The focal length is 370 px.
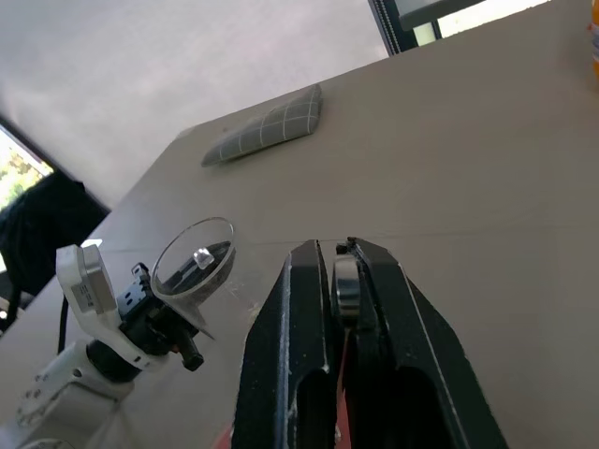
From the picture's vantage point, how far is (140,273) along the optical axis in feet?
1.039

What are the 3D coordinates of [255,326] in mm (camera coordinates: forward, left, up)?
(67, 7, -19)

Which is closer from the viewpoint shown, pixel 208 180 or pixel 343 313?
pixel 343 313

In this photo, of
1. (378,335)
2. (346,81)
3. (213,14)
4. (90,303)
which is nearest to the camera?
(378,335)

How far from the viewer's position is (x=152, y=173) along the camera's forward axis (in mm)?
820

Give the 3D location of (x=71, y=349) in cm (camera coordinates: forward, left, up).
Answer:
(29.0, 17.7, -9.9)

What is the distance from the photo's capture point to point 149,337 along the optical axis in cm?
27.8

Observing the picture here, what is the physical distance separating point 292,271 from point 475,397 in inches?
1.48

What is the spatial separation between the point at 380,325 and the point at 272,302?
0.067 feet

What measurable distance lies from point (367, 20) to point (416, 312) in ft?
2.667

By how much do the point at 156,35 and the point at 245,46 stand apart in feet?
0.805

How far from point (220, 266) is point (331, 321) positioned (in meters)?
0.216

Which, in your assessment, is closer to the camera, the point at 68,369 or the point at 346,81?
the point at 68,369

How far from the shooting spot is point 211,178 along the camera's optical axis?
64.6 cm

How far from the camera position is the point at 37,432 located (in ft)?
0.849

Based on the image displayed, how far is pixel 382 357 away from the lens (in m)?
0.061

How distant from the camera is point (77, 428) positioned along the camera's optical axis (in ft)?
0.907

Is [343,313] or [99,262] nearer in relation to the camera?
[343,313]

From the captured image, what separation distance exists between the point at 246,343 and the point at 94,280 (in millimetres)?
238

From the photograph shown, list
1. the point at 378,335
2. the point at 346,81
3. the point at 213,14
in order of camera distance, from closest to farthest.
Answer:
1. the point at 378,335
2. the point at 346,81
3. the point at 213,14

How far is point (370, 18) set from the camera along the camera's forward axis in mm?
740

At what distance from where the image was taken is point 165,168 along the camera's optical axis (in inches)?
31.43

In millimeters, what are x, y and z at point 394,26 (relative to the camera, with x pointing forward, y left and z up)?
(709, -192, 383)
